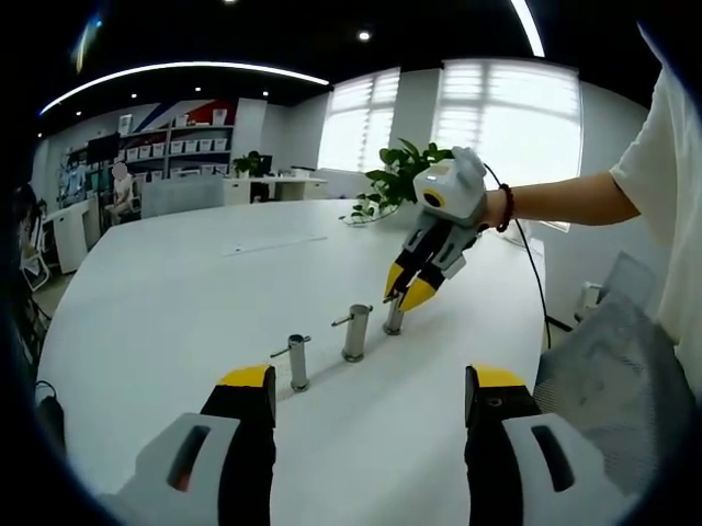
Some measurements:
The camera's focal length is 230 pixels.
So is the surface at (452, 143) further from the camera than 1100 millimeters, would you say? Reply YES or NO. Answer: YES
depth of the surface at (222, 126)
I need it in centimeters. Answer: It's about 350.3 centimeters away.
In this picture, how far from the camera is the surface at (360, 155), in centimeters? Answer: I'd say 336.4 centimeters.
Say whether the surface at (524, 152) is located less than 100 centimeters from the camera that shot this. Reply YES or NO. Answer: NO
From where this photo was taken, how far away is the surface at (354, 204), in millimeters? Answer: About 1297 millimeters from the camera.
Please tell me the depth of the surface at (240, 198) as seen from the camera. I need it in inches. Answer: It's about 96.6 inches away.
